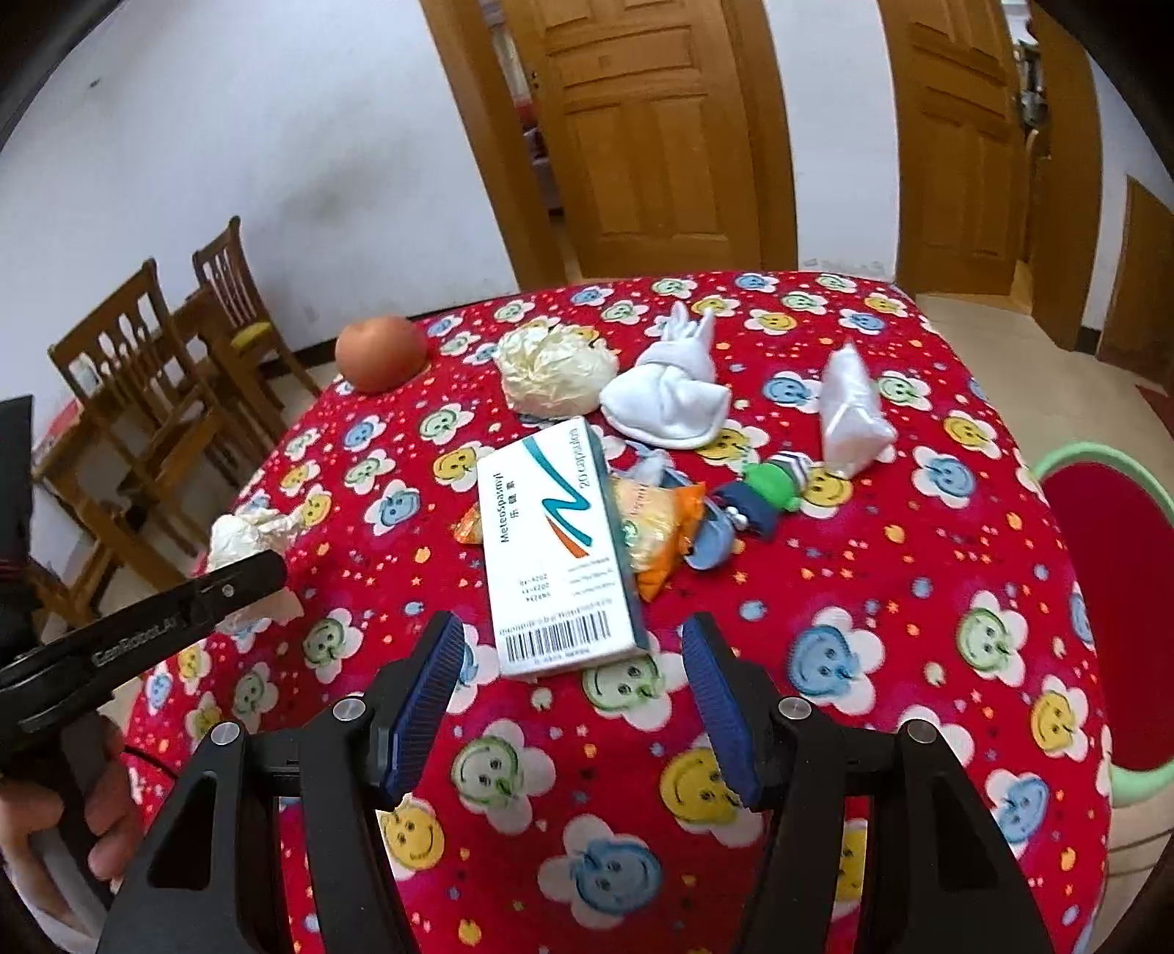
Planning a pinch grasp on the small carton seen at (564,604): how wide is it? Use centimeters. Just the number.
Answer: 4.9
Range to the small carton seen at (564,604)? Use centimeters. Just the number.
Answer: 14.2
